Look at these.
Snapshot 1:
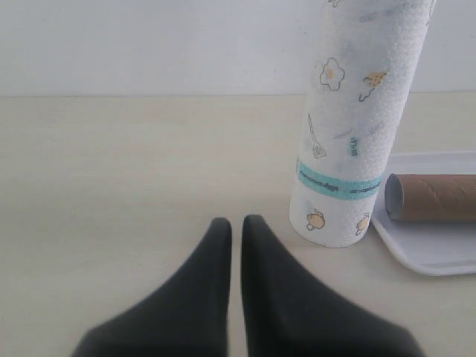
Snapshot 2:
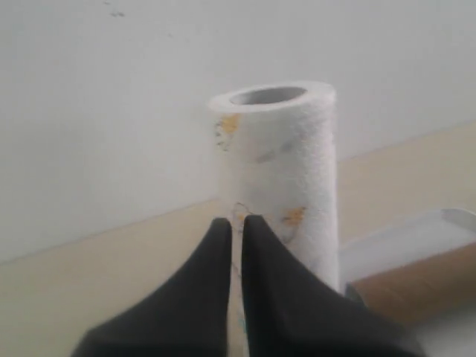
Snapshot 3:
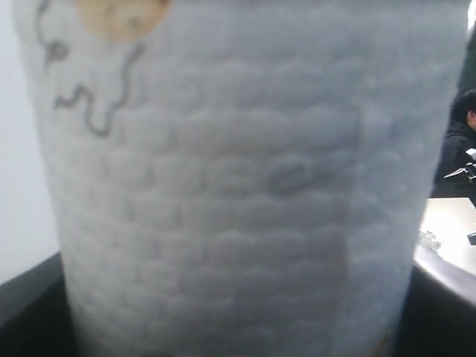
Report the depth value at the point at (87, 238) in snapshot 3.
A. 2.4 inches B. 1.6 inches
A.
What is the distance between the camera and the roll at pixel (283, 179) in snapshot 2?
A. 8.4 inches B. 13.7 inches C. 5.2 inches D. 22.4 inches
A.
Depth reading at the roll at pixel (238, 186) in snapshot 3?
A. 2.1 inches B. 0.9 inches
A.
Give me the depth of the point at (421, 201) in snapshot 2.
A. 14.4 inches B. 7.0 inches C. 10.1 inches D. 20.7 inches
D.
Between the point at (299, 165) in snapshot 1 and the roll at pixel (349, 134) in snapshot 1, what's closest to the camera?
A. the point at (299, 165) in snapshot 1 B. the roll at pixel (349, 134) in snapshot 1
B.
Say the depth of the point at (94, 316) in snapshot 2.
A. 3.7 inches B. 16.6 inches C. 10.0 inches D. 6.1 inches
B.
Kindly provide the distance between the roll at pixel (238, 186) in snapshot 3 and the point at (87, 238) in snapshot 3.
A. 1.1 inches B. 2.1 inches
A.
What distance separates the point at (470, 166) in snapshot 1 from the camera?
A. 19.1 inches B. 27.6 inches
A.
